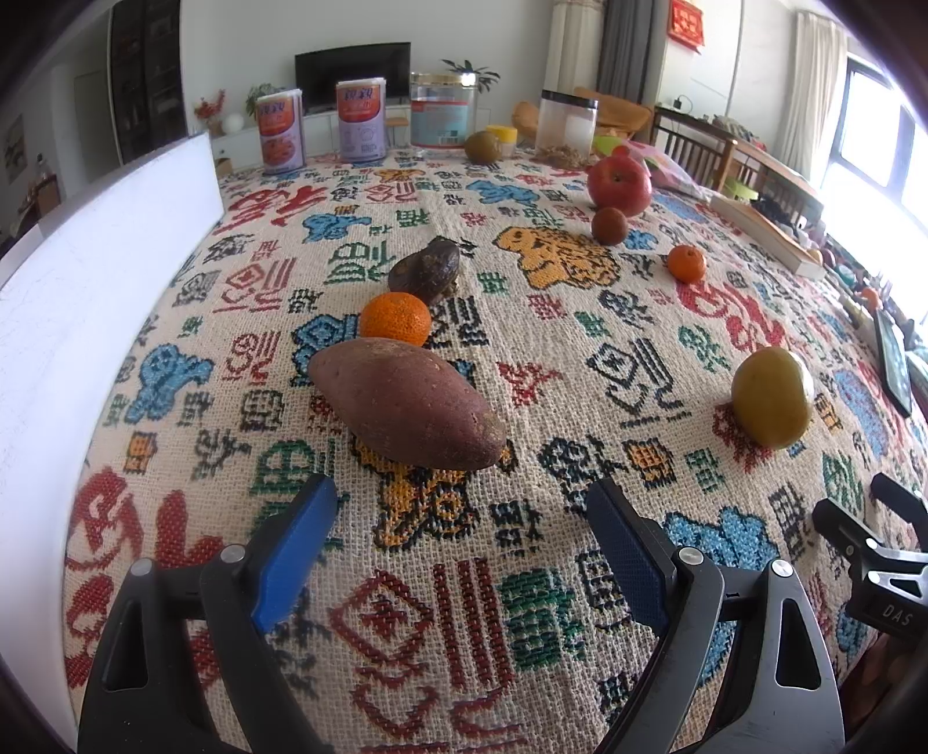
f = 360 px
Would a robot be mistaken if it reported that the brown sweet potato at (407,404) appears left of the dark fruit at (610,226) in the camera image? no
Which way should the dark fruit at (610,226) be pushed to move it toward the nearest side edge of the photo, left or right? right
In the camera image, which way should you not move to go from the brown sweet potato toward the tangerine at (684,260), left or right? left
